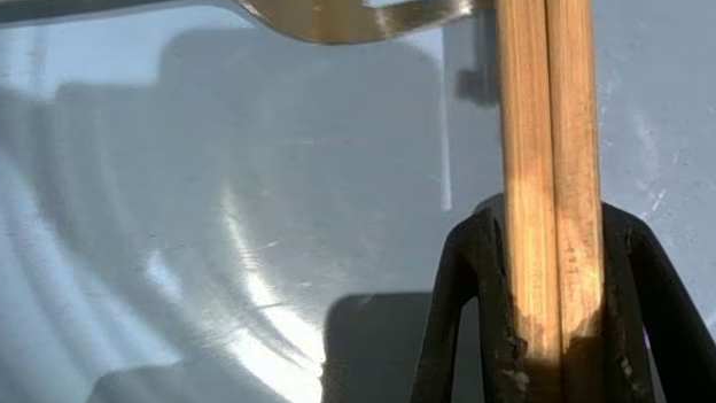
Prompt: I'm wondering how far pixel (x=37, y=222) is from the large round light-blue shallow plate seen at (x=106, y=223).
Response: About 11 mm.

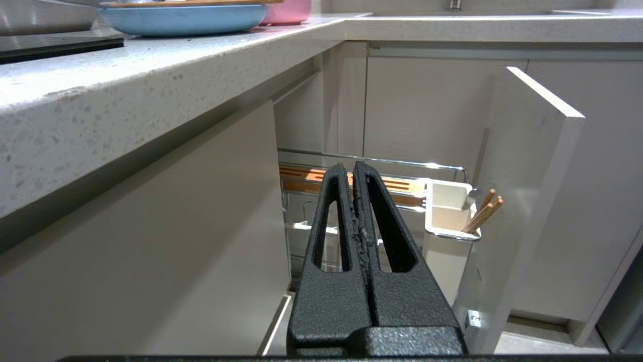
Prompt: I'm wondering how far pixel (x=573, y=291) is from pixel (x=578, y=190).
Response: About 310 mm.

